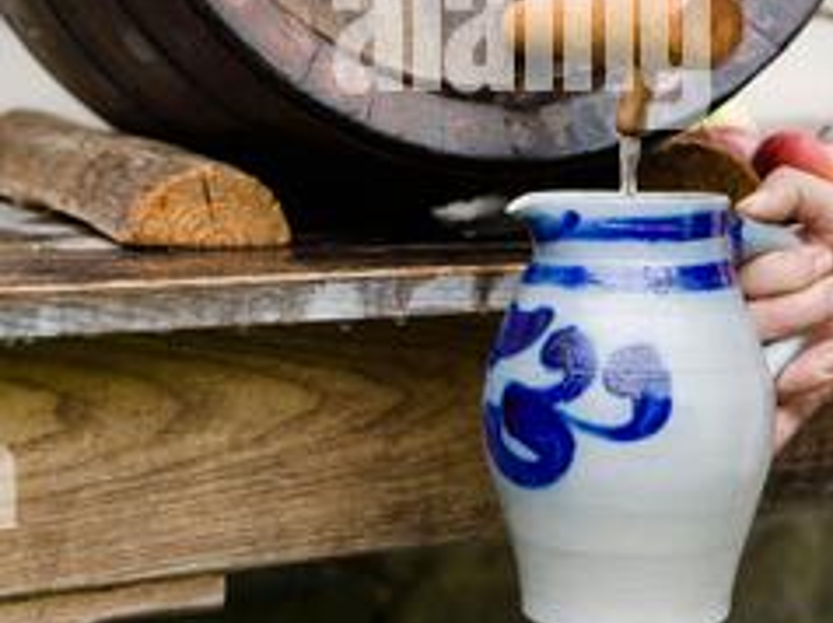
Where along the depth axis is the wooden tap, counting from the camera? A rough figure will do.
=> ~149 centimetres.
Where along the depth axis is the ceramic jug, counting from the camera? A rough figure will do.
=> ~141 centimetres.
Where along the depth axis is the red apple at (x=813, y=159), counting from the camera? A rough figure will do.
=> ~200 centimetres.
